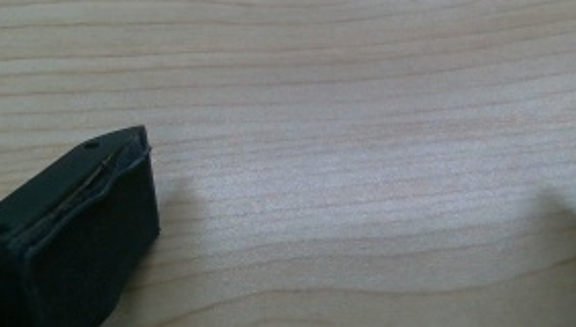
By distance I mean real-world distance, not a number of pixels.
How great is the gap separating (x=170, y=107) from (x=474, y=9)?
0.10 m

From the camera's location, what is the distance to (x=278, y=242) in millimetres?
107

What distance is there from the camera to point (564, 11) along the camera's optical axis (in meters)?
0.13

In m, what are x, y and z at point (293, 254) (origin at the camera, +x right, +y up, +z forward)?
(0.001, -0.021, 0.105)

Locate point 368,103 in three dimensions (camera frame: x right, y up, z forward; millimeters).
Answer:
(22, 17, 119)

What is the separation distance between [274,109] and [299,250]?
0.04 meters

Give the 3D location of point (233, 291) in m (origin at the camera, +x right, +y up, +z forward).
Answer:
(-0.012, -0.029, 0.103)

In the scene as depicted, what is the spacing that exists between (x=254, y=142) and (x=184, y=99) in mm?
24

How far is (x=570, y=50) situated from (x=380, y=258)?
84 millimetres

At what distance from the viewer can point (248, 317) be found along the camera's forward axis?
101 mm

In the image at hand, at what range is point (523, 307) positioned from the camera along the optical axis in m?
0.10

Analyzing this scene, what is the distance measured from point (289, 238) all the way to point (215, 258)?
18 millimetres

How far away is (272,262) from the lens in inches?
4.12

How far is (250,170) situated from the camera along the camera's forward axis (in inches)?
4.48

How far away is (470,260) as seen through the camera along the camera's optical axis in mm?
102

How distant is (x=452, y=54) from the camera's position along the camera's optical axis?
12.3 cm

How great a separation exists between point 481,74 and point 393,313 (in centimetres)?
7.0

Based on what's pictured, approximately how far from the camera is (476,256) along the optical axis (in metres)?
0.10
